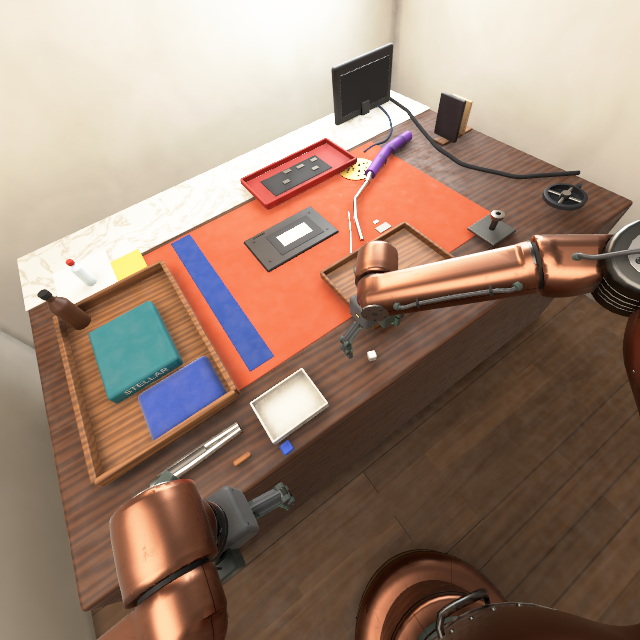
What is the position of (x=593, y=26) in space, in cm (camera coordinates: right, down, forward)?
(99.2, -106.5, 117.0)

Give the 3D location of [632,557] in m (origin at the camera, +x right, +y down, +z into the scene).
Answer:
(1.107, 0.842, 1.143)

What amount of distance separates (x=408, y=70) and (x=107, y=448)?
2348 mm

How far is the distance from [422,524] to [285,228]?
125.4cm

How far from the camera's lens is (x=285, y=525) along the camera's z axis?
1309mm

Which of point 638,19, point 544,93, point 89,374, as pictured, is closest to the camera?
point 89,374

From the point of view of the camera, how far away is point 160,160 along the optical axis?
62.82 inches

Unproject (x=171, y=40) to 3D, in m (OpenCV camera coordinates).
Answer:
(-0.610, -1.148, 1.325)

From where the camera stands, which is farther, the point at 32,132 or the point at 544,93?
the point at 544,93

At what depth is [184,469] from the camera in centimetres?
75.4

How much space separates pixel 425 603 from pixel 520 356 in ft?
3.928

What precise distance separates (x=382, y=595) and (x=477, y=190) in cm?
141.9

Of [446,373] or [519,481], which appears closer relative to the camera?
[446,373]

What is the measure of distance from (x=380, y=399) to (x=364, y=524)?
71.2cm

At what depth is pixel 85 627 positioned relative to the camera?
116.8 cm

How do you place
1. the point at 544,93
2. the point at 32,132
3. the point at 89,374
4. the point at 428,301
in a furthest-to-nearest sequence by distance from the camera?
1. the point at 544,93
2. the point at 32,132
3. the point at 89,374
4. the point at 428,301

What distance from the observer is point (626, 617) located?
3.493ft

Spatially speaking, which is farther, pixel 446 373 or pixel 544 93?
pixel 544 93

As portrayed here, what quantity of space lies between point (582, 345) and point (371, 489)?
4.086ft

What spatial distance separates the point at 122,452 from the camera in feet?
2.599

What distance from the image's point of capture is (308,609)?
1161 mm

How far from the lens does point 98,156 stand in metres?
1.443

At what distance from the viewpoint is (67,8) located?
111.7 cm
